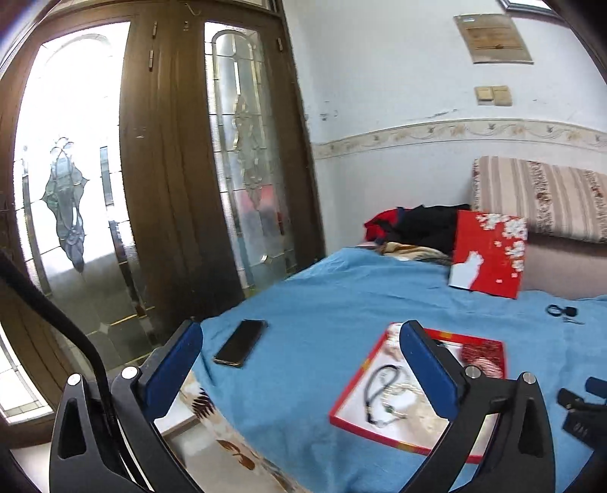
viewer distance to the surface at (440, 247) = 0.761 m
3D distance between the surface at (329, 200) and the surface at (234, 197) = 0.604 m
dist the surface at (487, 198) to the surface at (331, 320) = 0.628 m
deeper of the surface at (348, 164) and the surface at (487, 198) = The surface at (348, 164)
closer to viewer the surface at (310, 226) vs the surface at (331, 320) = The surface at (331, 320)
distance between the surface at (348, 164) and the surface at (310, 226) = 0.424 m
the surface at (234, 197) depth value = 1.011 m
the surface at (329, 200) depth (from camera) = 1.378 m
